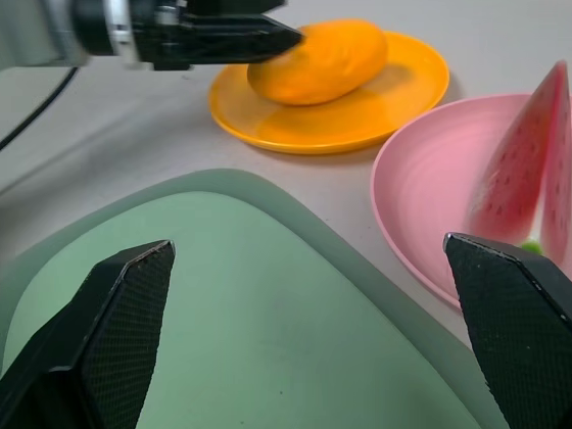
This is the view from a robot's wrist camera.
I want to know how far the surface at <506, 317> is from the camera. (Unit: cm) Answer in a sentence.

Measured from the camera, the surface at <506, 317> is 7.7 centimeters away.

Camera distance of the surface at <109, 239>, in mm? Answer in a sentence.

Along the camera's viewing axis, the surface at <109, 239> is 264 millimeters out.

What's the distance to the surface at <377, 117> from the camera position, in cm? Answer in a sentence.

The surface at <377, 117> sits 31.4 centimeters from the camera.

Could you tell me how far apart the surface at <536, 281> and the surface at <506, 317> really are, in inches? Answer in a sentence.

The distance separating the surface at <536, 281> and the surface at <506, 317> is roughly 0.4 inches.

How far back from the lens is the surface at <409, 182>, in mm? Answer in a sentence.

The camera sees the surface at <409, 182> at a depth of 252 millimeters.

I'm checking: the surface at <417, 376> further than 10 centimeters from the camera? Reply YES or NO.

YES.

